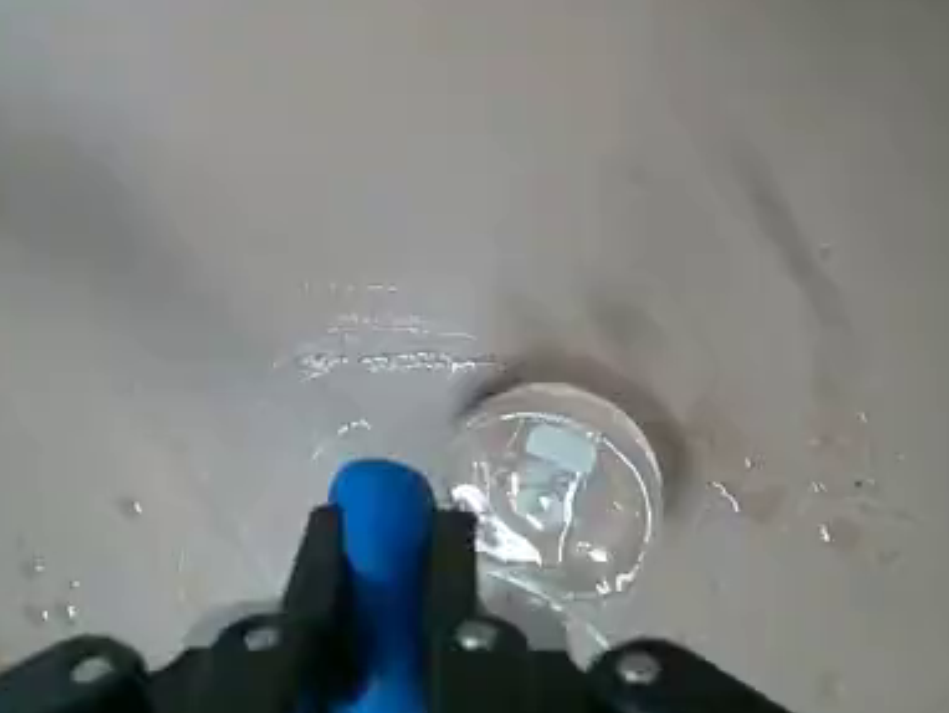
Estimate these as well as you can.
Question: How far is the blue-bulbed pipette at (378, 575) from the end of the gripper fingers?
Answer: 2.1 cm.

